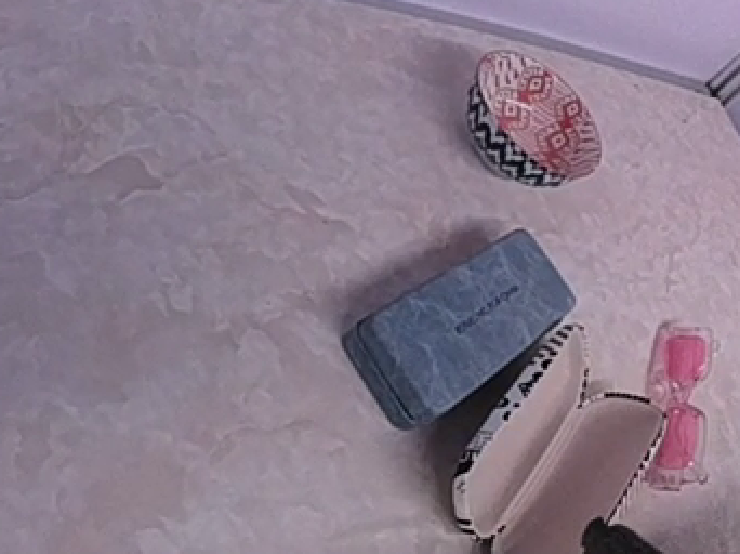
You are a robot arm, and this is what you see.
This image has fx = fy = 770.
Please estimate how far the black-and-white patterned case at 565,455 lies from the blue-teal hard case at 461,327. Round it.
11 centimetres
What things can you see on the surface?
A patterned bowl, two cases, and pink-lensed glasses
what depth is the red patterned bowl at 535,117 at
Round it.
60 centimetres
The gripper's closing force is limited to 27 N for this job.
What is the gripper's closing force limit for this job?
The closing force limit is 27 N.
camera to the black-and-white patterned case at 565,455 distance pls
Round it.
46 centimetres
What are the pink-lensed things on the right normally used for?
Shading the eyes from sunlight
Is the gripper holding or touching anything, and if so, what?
It seems to be at the open case
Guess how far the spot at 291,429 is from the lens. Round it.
39 centimetres
